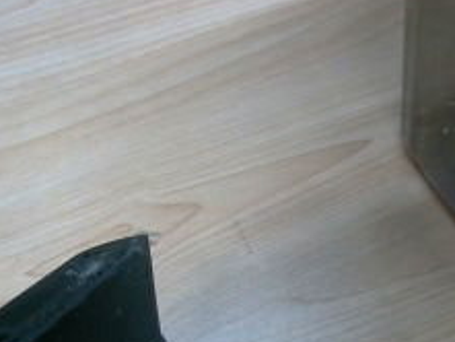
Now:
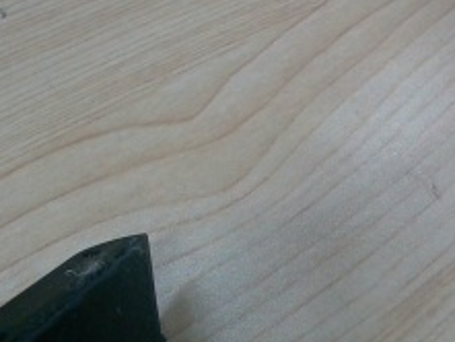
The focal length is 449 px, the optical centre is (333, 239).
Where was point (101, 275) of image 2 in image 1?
on the gripper
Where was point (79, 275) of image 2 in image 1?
on the gripper
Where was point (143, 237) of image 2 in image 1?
on the gripper
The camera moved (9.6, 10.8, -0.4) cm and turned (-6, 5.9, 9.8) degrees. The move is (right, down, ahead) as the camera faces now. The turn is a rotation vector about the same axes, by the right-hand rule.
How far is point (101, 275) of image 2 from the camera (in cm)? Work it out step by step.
Same point in image 1: it moves with the camera, so can't triangulate
Estimated depth ≈ 6.9 cm
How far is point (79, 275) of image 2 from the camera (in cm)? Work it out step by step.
Same point in image 1: it moves with the camera, so can't triangulate
Estimated depth ≈ 6.8 cm
